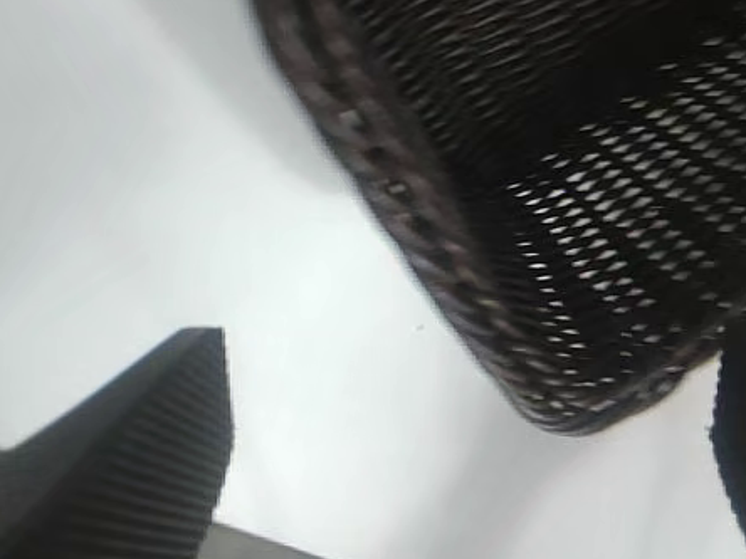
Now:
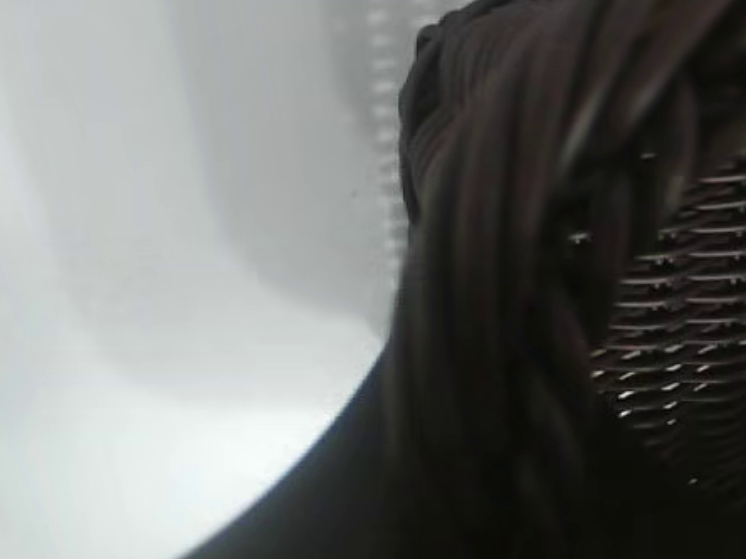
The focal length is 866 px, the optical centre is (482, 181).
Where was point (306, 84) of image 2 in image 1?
out of view
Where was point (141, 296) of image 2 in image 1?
[219, 88]
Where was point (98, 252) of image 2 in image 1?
[186, 54]
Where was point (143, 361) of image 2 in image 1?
[223, 140]
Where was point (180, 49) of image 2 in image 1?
out of view
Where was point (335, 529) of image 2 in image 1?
on the gripper
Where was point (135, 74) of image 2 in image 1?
out of view
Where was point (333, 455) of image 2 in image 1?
on the gripper
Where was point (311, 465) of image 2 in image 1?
on the gripper
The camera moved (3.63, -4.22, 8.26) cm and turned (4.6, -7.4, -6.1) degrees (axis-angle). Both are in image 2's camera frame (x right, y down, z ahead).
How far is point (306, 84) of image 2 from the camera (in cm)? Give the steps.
In image 1: out of view, so can't triangulate
Depth by eye: about 20.8 cm
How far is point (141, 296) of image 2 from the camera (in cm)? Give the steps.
In image 1: (219, 88)
Lens distortion: small
With the camera's turn undone = (219, 88) rotated by (-4.6, 7.4, 6.1) degrees = (346, 139)
Parallax in x = 346 - 141 = 205 px
Pixels from centre = 346 - 482 = -136 px
Depth = (focal length * move right - pixels from centre * move ahead) / parallax = (866 * 3.63 - (-136) * 8.26) / 205 = (3143.58 - (-1123.36)) / 205 = 4266.94 / 205 = 20.8 cm
